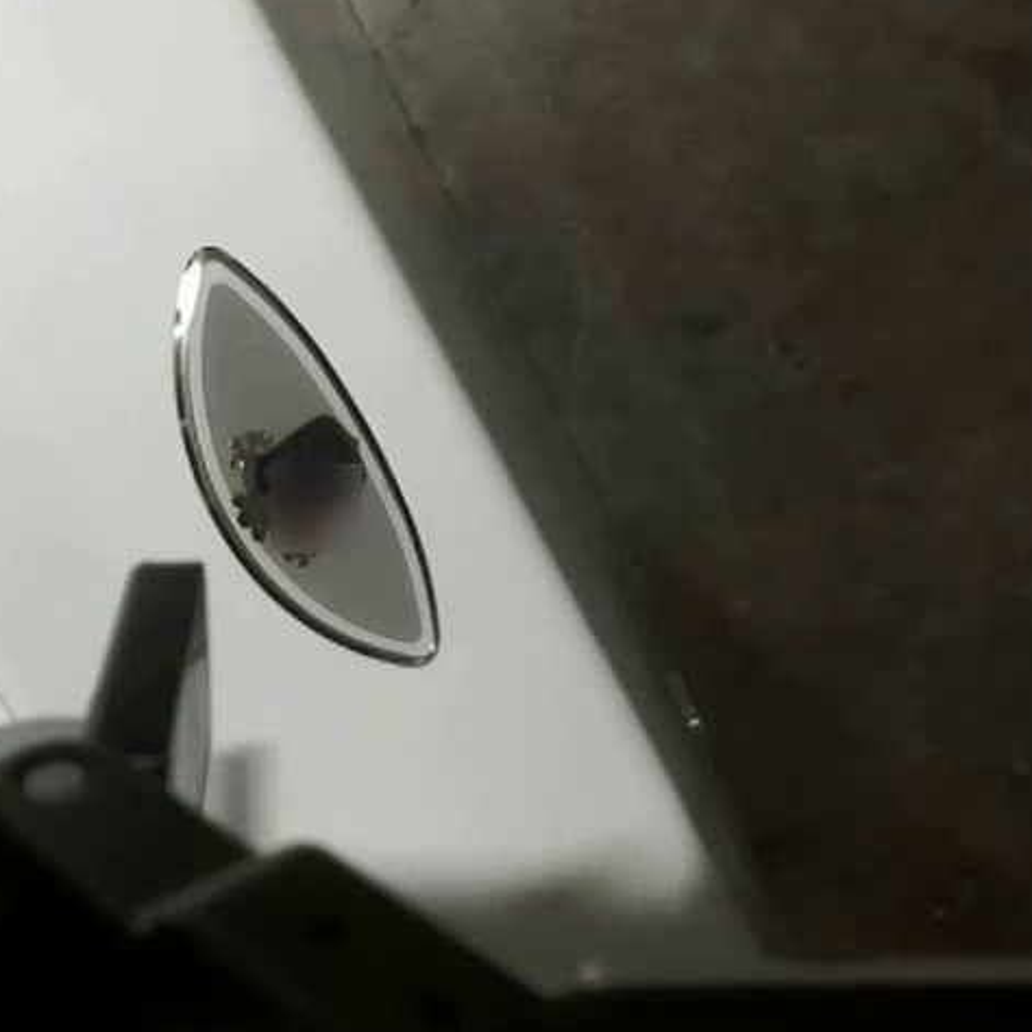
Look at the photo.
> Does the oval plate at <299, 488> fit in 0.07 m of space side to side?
yes
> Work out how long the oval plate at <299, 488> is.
90 mm
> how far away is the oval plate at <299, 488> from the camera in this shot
318 mm
